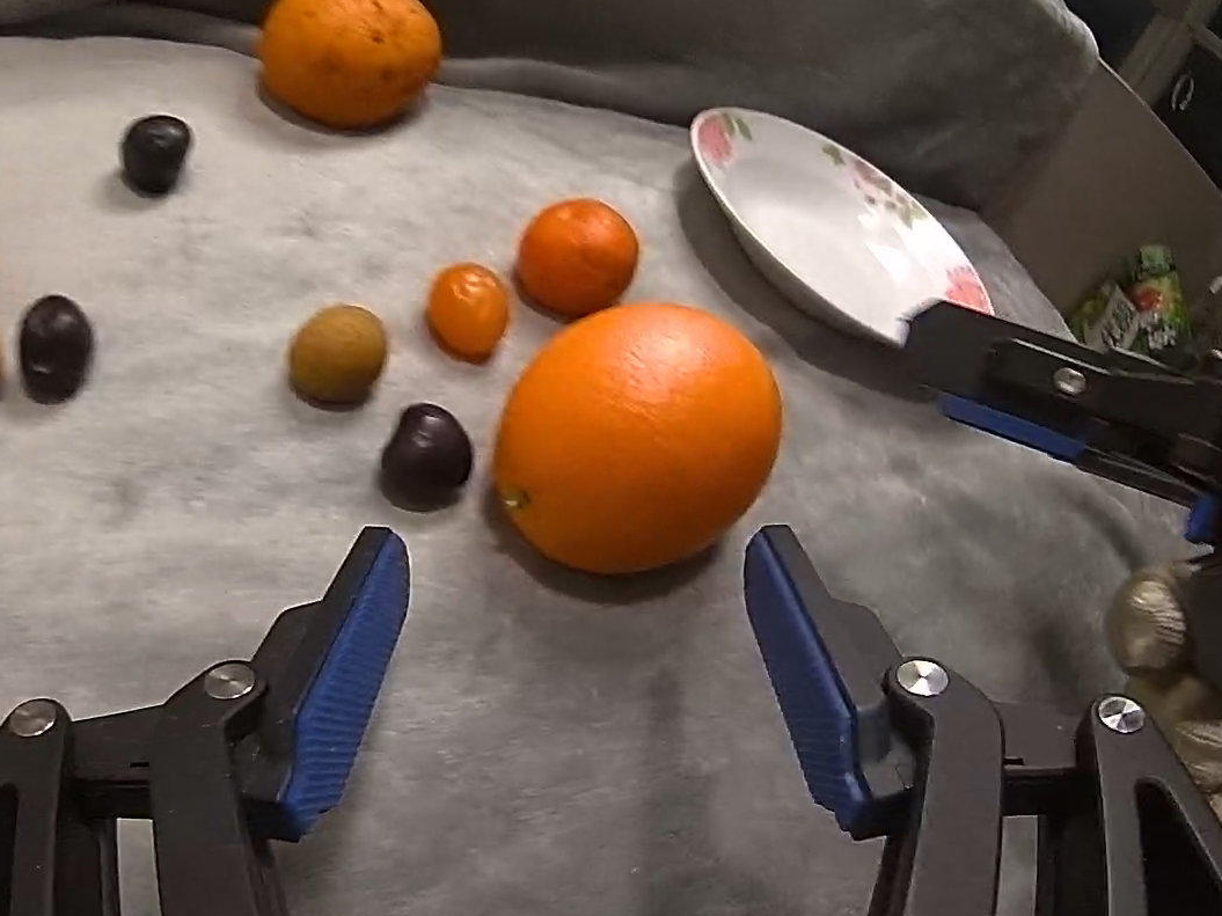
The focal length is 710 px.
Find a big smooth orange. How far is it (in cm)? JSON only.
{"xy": [638, 435], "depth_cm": 15.1}
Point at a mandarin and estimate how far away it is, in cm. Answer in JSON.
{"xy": [578, 256], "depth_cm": 22.6}
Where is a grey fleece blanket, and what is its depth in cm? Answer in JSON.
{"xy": [16, 572], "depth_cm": 11.4}
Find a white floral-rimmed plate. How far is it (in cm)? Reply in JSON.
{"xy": [827, 236], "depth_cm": 35.5}
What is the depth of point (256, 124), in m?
0.249
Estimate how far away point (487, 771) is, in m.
0.129
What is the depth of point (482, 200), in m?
0.267
